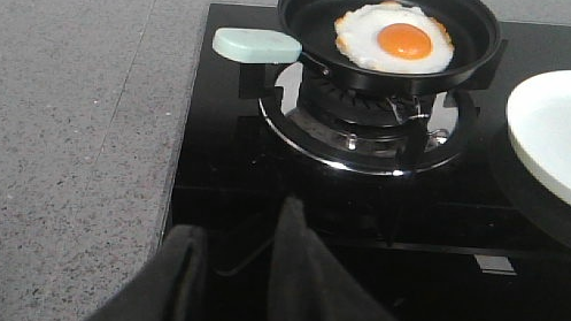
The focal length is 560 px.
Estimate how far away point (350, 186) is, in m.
0.406
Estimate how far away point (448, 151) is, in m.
0.429
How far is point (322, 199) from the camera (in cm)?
39.5
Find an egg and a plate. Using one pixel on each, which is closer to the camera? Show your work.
Egg: at (386, 36), depth: about 42.5 cm
Plate: at (562, 109), depth: about 47.7 cm
Comparison: 42.5 < 47.7
Closer: egg
